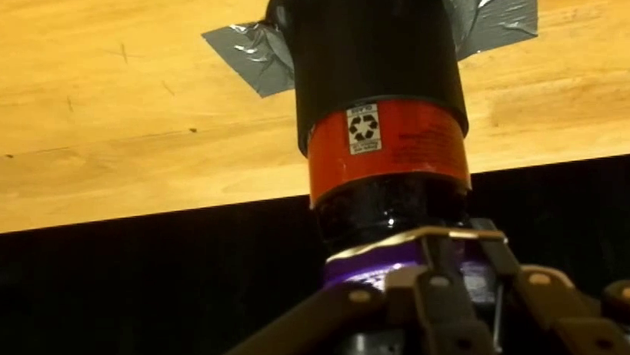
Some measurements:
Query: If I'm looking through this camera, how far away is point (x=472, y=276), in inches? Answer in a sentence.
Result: The z-distance from the camera to point (x=472, y=276) is 6.3 inches.
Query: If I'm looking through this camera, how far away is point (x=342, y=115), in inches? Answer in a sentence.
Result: The z-distance from the camera to point (x=342, y=115) is 9.4 inches.
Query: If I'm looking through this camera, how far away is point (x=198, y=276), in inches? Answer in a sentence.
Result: The z-distance from the camera to point (x=198, y=276) is 32.3 inches.
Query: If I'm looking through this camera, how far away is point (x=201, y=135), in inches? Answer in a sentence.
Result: The z-distance from the camera to point (x=201, y=135) is 16.0 inches.
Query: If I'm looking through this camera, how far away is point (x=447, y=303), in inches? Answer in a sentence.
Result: The z-distance from the camera to point (x=447, y=303) is 4.5 inches.
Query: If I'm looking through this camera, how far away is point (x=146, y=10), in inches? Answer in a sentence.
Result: The z-distance from the camera to point (x=146, y=10) is 10.8 inches.
